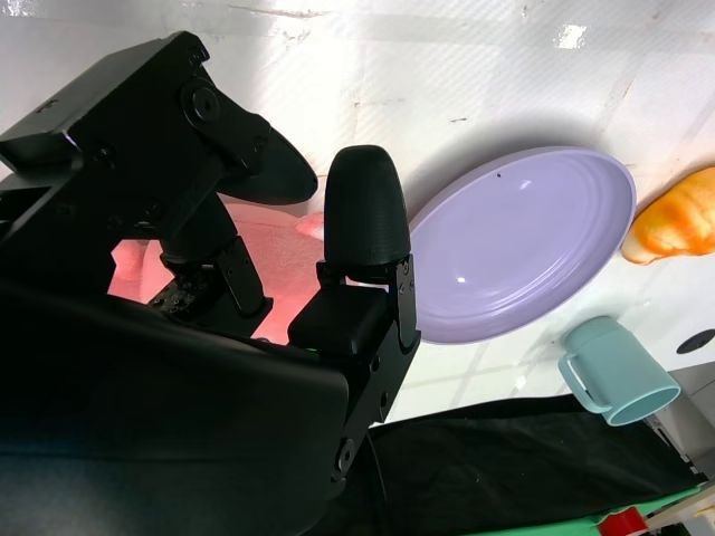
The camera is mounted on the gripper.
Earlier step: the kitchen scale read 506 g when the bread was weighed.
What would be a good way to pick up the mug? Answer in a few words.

Grip it by the handle

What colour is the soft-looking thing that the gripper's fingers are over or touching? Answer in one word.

Pink

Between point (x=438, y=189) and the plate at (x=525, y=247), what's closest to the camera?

Point (x=438, y=189)

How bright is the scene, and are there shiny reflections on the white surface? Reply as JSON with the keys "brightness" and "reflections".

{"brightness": "bright", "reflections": true}

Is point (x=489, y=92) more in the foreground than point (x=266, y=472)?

No

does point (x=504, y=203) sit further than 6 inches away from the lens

Yes

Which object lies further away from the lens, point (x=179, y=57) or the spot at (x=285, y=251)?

The spot at (x=285, y=251)

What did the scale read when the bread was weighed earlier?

The scale read 506 g.

